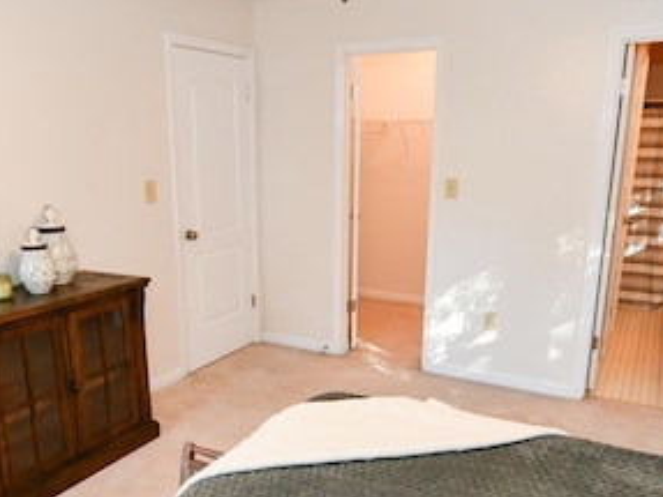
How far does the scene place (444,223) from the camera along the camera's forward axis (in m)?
3.84

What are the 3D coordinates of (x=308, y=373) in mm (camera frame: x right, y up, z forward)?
(-153, -832, 4007)

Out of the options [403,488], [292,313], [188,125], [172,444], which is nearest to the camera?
[403,488]

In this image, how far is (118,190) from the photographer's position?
11.0 ft

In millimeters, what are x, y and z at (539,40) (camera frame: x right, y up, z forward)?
(1134, 1120, 3465)

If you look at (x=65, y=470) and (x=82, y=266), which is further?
(x=82, y=266)

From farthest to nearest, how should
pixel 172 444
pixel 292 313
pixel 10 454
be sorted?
pixel 292 313 → pixel 172 444 → pixel 10 454

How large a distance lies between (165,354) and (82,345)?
44.1 inches

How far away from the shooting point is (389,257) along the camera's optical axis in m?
5.91

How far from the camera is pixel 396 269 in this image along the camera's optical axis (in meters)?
5.90

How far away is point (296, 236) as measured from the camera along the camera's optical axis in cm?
438

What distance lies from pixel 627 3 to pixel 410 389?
2.40 metres

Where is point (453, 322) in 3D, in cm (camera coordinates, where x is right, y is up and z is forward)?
(78, -48, 392)

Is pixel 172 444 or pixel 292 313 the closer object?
pixel 172 444

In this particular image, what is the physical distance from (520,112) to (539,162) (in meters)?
0.31

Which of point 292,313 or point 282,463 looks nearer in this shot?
point 282,463

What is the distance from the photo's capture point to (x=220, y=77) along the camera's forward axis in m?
3.99

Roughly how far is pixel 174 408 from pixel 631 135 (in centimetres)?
320

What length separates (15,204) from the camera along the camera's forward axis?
2814 mm

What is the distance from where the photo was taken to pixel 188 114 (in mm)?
3770

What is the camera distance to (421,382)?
387 centimetres

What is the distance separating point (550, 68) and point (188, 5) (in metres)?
2.09

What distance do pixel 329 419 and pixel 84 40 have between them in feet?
7.62
